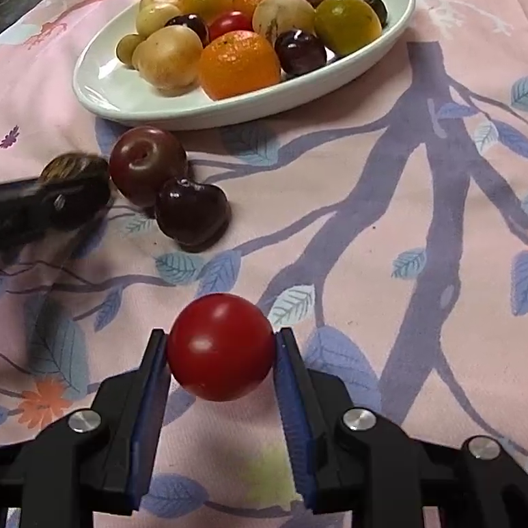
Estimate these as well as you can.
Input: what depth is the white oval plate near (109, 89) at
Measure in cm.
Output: Around 29.5 cm.
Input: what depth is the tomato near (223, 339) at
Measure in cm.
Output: Around 10.5 cm.
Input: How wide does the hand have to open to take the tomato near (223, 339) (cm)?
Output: Around 2.9 cm.
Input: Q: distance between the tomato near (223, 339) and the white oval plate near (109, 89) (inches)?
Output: Around 9.8 in.
